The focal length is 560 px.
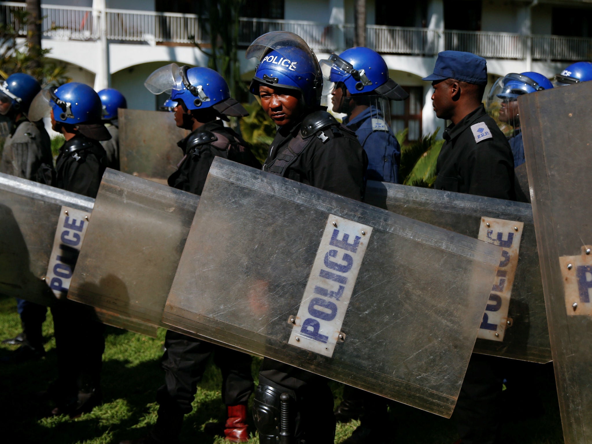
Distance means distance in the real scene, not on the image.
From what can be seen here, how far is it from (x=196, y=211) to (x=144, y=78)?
1789 cm

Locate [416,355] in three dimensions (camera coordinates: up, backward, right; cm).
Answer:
(-48, -202, 43)

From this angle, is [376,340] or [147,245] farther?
[147,245]

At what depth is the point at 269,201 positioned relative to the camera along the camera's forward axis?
202cm

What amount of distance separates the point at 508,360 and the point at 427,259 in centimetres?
107

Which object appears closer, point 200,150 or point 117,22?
point 200,150

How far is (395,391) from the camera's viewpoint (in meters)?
2.06

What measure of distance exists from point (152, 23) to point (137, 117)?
15512 mm

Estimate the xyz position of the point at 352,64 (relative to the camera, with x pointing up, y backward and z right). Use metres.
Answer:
(1.05, -3.73, 0.38)

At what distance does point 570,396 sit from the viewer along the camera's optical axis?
1854mm

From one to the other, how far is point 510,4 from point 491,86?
777 inches

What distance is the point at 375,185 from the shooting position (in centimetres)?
252

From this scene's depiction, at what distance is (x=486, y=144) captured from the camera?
257 cm

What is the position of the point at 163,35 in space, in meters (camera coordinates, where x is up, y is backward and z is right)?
(6.20, -18.69, -4.41)

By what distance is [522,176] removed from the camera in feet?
8.79

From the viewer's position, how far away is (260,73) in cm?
247

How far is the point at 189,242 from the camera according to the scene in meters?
2.03

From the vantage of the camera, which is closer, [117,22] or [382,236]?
[382,236]

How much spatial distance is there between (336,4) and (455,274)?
19264 millimetres

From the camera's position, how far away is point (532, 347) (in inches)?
93.7

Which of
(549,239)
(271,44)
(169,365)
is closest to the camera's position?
(549,239)

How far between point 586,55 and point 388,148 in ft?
72.5

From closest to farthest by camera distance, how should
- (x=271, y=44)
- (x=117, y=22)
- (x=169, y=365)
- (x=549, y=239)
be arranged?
(x=549, y=239), (x=271, y=44), (x=169, y=365), (x=117, y=22)
